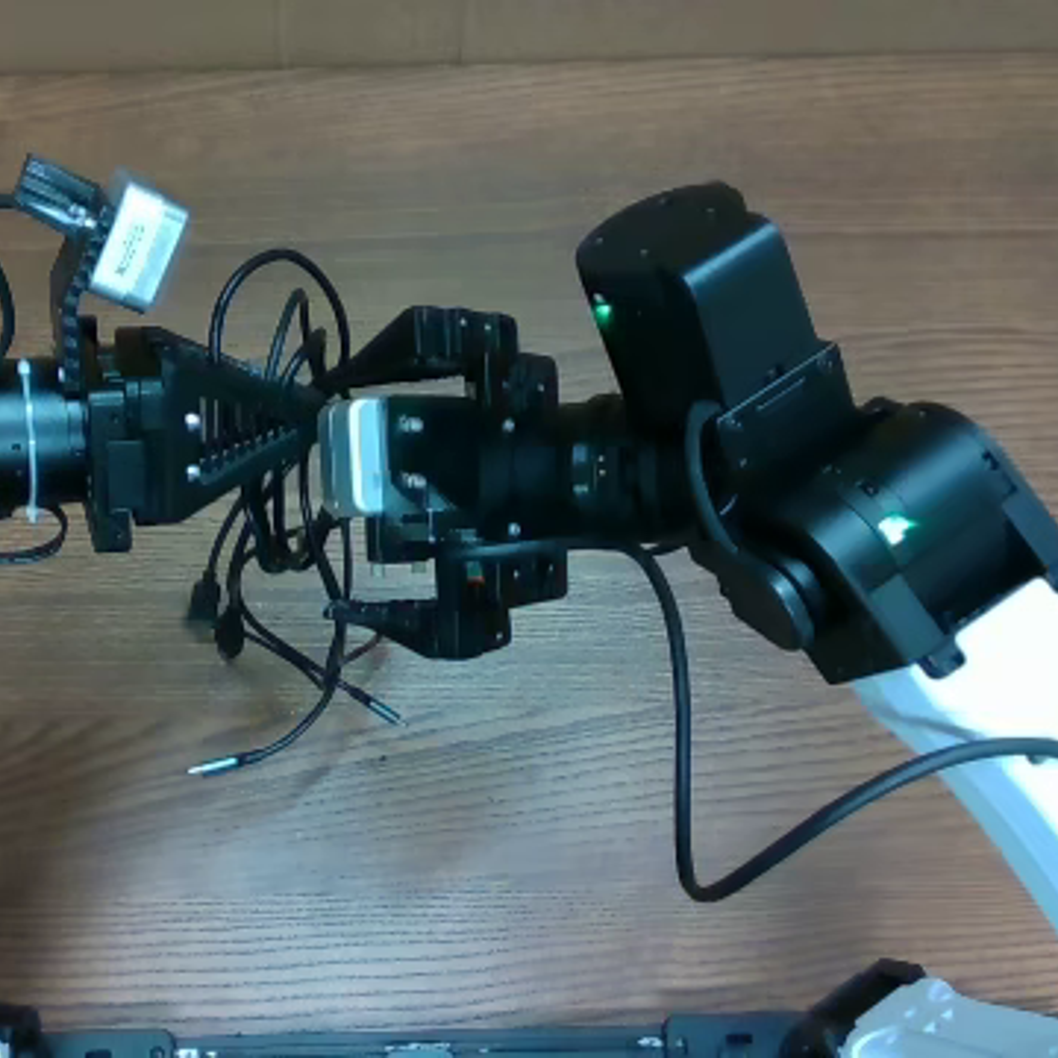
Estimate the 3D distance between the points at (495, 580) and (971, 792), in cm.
17.9
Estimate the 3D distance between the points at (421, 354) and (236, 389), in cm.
7.4
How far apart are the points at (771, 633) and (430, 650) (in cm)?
14.8
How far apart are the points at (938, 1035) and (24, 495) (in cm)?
47.2
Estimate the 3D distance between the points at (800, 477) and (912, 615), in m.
0.056
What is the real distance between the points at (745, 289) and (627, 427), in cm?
8.6
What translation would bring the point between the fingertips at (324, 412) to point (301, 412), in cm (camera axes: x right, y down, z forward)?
-0.9, 0.1, -0.9
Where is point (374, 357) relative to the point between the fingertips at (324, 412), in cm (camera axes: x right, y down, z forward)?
2.0, -2.3, 0.2
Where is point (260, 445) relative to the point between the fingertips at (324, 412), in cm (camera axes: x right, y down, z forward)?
-2.5, 1.4, -1.2
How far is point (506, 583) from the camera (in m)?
0.518
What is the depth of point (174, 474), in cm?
52.0
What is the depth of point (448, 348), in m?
0.542
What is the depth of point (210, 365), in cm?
50.9
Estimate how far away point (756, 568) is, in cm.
41.7
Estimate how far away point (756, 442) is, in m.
0.441
